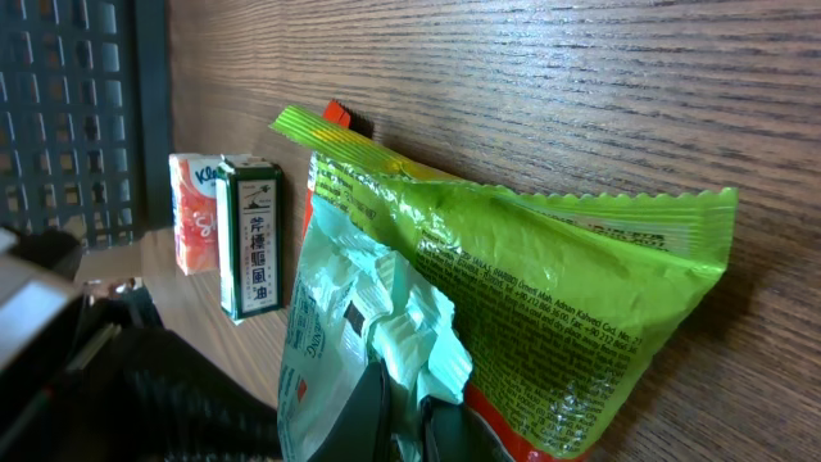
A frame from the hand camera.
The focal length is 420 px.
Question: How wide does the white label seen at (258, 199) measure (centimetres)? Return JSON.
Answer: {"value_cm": 2.0}

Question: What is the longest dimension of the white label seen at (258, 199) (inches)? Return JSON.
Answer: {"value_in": 3.2}

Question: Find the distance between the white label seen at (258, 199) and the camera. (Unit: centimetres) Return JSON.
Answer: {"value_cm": 24.8}

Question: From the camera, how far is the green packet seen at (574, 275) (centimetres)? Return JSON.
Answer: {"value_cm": 9.0}

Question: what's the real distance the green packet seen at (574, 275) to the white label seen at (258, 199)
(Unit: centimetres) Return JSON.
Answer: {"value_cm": 20.3}

